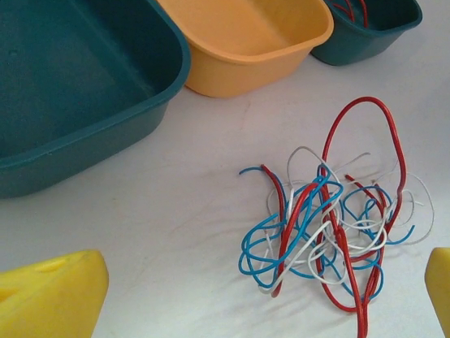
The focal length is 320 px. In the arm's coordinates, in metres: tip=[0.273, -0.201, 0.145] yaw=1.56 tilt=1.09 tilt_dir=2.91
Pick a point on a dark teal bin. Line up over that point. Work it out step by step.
Dark teal bin: pixel (94, 58)
Spot straight below the gripper: (183, 316)
Gap right in the picture: about -0.098 m
Gap up in the picture: about 0.181 m
Picture right, in the arm's axes = (cos(yaw), sin(yaw)) = (cos(1.56), sin(1.56)) = (0.011, 1.000)
Picture up, in the arm's axes = (-sin(yaw), cos(yaw)) = (-1.000, 0.011)
Move = gap right * picture right + gap up * picture up = -0.098 * (0.011, 1.000) + 0.181 * (-1.000, 0.011) = (-0.182, -0.096) m
Target = tip + move = (0.273, -0.201) + (-0.182, -0.096) = (0.091, -0.297) m
Distance to move = sqrt((-0.182)^2 + (-0.096)^2) = 0.206 m
Lined up before the move (within 0.02 m)? 0.206 >= 0.02, so no
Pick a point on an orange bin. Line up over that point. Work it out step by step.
Orange bin: pixel (249, 16)
Spot straight below the gripper: (183, 316)
Gap right in the picture: about 0.033 m
Gap up in the picture: about 0.299 m
Picture right, in the arm's axes = (cos(yaw), sin(yaw)) = (cos(1.56), sin(1.56)) = (0.011, 1.000)
Picture up, in the arm's axes = (-sin(yaw), cos(yaw)) = (-1.000, 0.011)
Move = gap right * picture right + gap up * picture up = 0.033 * (0.011, 1.000) + 0.299 * (-1.000, 0.011) = (-0.299, 0.036) m
Target = tip + move = (0.273, -0.201) + (-0.299, 0.036) = (-0.026, -0.165) m
Distance to move = sqrt((-0.299)^2 + 0.036^2) = 0.301 m
Lined up before the move (within 0.02 m)? 0.301 >= 0.02, so no
